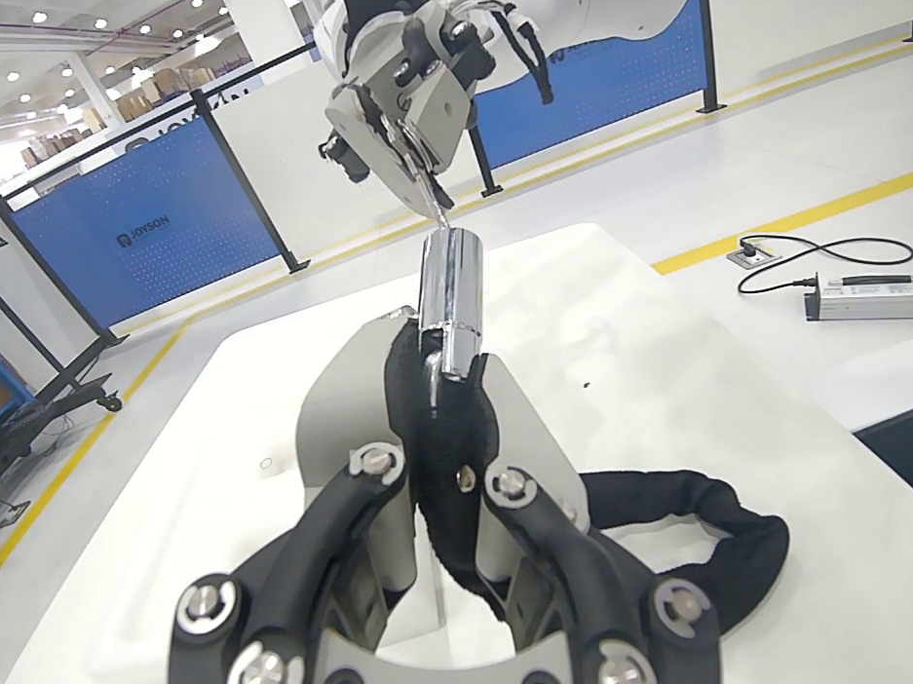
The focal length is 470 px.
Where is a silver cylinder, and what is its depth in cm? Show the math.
Position in the image: (450, 293)
Edges: (419, 303), (481, 303)
Size in the image = 481 - 419 = 62 px
Physical size ≈ 1.7 cm
Distance from the camera = focal length * physical size / size in the image = 470 * 1.7 / 62 = 12.9 cm
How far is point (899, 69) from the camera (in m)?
2.254
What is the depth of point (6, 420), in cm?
245.5
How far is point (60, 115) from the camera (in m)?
3.998
